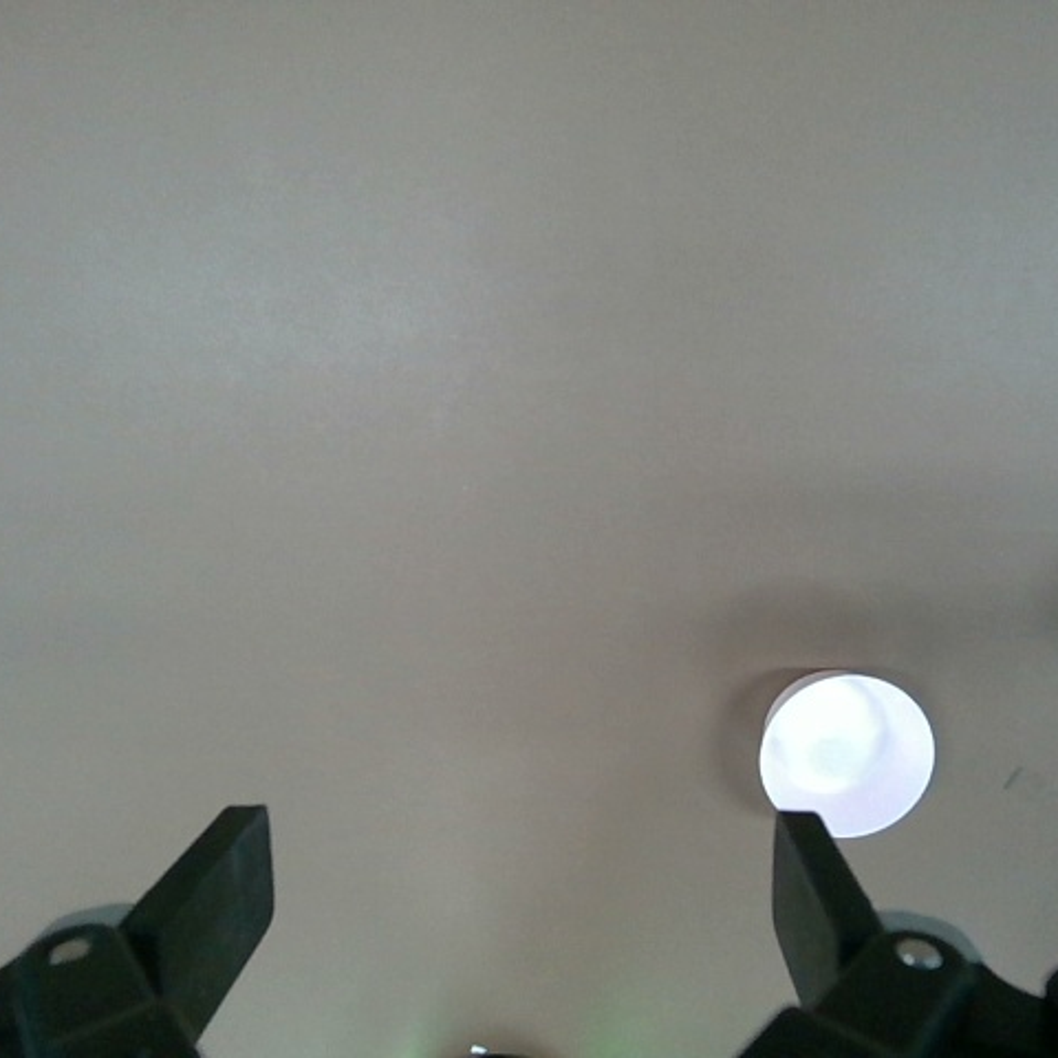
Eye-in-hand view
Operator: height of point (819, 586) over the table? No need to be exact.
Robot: approximately 0cm
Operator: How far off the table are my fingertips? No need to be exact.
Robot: approximately 43cm
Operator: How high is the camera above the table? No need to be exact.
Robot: approximately 58cm
